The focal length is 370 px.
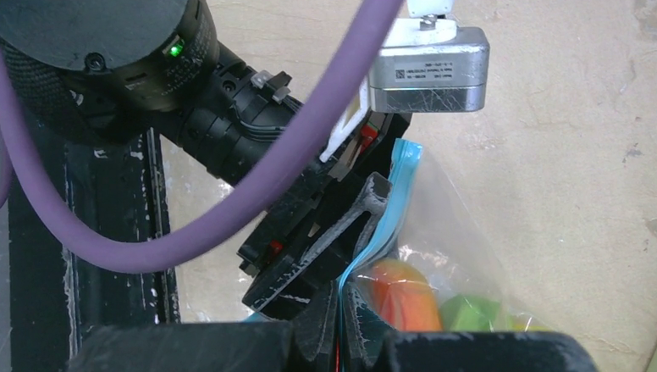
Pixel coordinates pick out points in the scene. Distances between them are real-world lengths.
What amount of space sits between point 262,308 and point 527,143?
0.234 meters

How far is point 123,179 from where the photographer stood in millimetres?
303

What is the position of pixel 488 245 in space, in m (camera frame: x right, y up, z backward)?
(0.122, -0.045, -0.272)

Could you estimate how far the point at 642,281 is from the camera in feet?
0.843

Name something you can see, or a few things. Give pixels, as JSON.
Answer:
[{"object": "zip strip", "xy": [394, 207]}, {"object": "purple cable", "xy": [318, 132]}]

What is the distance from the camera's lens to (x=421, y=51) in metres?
0.127

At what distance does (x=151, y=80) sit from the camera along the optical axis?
0.117 metres

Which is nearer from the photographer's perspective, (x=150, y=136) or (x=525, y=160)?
(x=525, y=160)

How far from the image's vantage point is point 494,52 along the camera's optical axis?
0.976ft

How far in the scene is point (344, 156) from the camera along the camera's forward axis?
0.155 metres

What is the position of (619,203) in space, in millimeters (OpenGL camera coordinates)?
(223, -13, -268)

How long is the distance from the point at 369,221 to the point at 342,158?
2.9 centimetres

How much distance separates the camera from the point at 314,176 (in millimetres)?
154

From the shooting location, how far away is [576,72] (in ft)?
0.948

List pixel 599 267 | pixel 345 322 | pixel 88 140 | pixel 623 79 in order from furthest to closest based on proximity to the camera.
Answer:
pixel 623 79 → pixel 599 267 → pixel 88 140 → pixel 345 322

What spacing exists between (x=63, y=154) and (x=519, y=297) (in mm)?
375

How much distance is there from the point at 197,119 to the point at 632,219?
0.311m

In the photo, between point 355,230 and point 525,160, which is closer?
point 355,230
